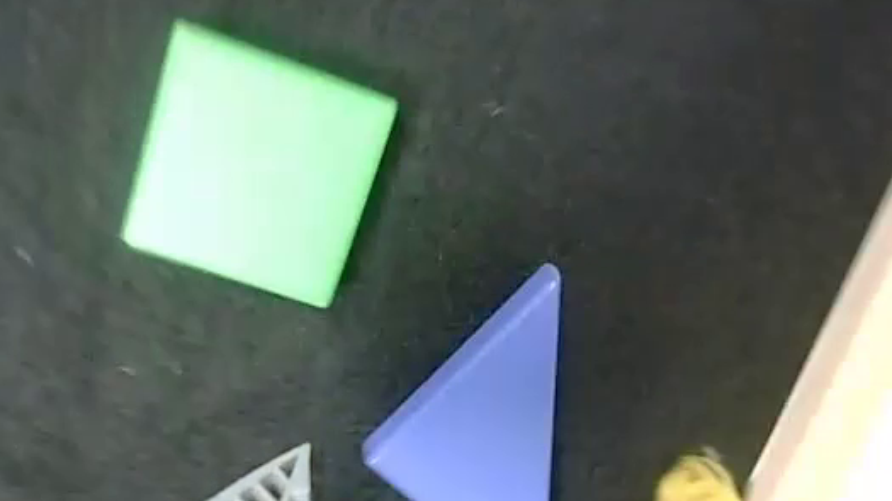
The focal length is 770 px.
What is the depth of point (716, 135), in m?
0.125
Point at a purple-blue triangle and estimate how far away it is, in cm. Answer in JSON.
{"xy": [483, 435], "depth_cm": 13.7}
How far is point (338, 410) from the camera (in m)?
0.141
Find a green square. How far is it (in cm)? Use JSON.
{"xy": [259, 162], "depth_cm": 11.6}
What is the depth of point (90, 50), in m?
0.119
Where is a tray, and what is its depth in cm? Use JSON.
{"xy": [857, 415], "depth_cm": 13.8}
